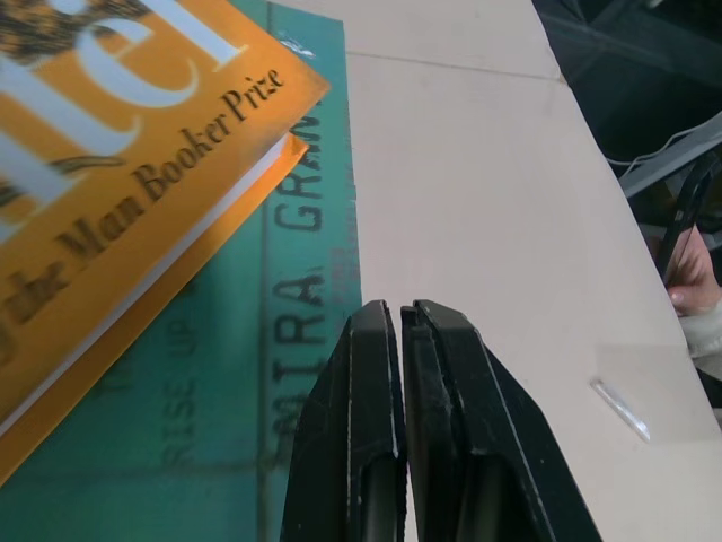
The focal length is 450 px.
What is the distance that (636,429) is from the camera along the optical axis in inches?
7.63

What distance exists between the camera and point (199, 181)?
0.109 m

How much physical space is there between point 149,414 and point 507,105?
9.50 inches

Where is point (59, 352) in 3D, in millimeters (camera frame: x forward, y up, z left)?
(84, -16, 55)

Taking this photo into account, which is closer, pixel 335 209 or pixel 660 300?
pixel 335 209

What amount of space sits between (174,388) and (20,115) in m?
0.070

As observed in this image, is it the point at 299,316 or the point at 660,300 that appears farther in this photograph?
the point at 660,300

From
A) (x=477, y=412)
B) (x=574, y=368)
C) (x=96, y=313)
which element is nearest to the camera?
(x=477, y=412)

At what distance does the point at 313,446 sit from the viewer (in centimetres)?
6.3

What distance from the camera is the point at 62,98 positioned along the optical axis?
10.3 cm

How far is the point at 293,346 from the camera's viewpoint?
0.399 feet

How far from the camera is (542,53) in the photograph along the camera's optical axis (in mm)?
295

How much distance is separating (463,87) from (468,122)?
0.025 meters

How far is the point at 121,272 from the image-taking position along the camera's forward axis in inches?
3.68

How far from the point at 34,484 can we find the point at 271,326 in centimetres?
6.0

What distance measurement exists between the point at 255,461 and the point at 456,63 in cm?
23.5

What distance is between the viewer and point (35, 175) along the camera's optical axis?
0.095m

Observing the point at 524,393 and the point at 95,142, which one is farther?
the point at 95,142

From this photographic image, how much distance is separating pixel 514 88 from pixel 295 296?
0.699 ft

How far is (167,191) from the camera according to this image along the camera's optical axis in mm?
105

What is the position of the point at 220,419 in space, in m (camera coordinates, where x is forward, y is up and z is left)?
(0.108, -0.036, 0.032)

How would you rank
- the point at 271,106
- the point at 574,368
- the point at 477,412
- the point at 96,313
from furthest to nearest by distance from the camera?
the point at 574,368 > the point at 271,106 > the point at 96,313 > the point at 477,412

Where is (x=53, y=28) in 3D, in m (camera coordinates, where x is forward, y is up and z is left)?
(0.109, 0.059, 0.073)
